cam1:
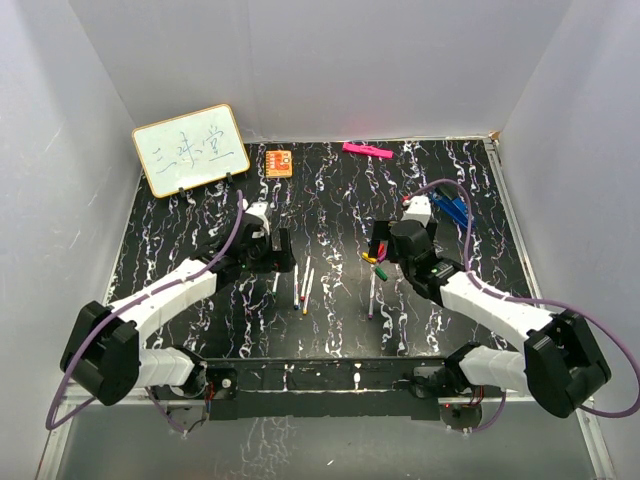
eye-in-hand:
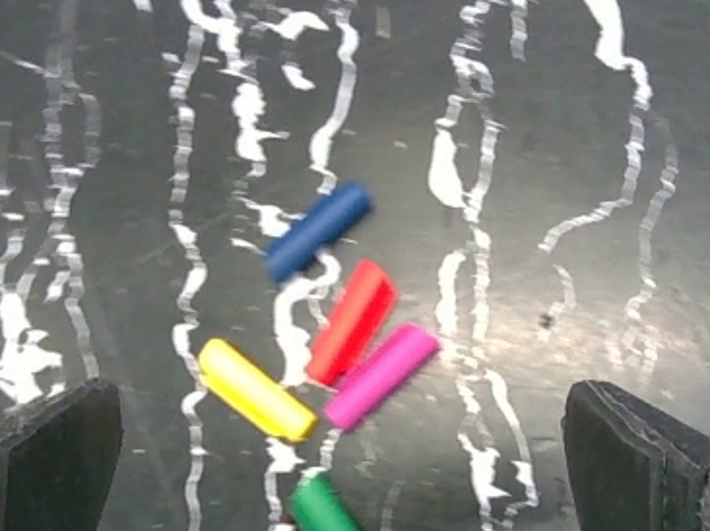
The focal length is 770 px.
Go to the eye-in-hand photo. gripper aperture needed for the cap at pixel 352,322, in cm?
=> 1.6
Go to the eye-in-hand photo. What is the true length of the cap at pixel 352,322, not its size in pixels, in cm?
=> 4.2
